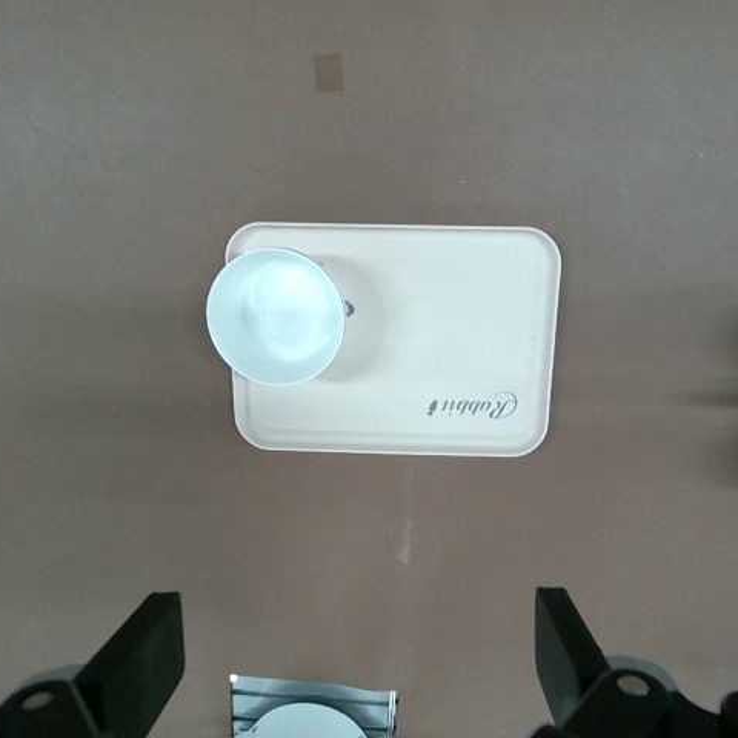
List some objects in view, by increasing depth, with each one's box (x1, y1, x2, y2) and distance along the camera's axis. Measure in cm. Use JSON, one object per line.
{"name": "white bowl", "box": [206, 248, 346, 386], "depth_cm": 54.7}
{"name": "white rectangular tray", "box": [226, 223, 561, 457], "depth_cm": 56.9}

